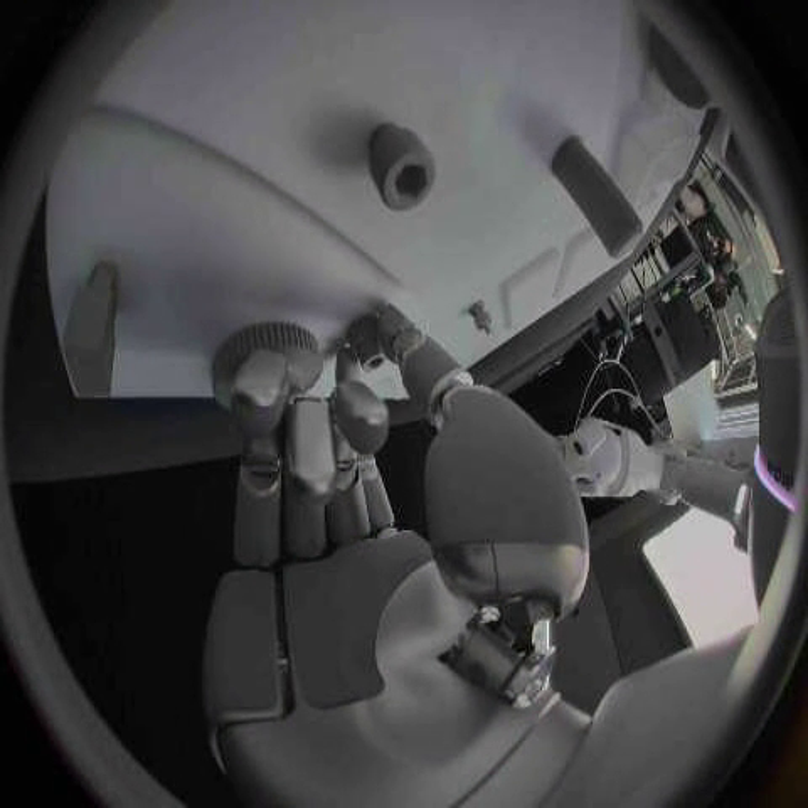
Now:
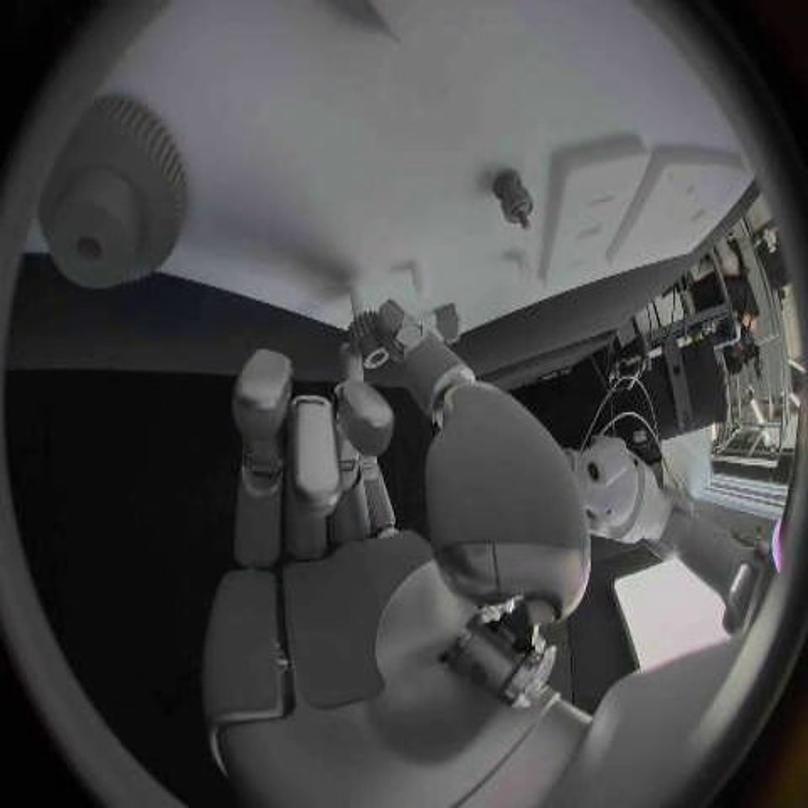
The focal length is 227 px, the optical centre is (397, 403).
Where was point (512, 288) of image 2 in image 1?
[493, 336]
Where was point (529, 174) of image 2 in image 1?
[492, 291]
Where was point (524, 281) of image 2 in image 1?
[500, 330]
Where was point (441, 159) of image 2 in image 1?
[445, 307]
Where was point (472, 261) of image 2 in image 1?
[464, 336]
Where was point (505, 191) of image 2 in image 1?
[480, 309]
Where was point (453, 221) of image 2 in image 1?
[452, 326]
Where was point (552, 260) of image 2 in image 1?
[517, 315]
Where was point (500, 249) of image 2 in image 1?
[481, 324]
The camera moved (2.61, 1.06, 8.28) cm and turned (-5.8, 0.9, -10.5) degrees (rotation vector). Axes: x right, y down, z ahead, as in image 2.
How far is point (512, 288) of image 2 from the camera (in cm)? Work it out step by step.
Same point in image 1: (493, 336)
Lens distortion: too large to triangulate
Depth by eye ≈ 17.6 cm
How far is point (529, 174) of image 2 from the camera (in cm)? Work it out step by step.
Same point in image 1: (492, 291)
Lens distortion: too large to triangulate
Depth by eye ≈ 7.1 cm
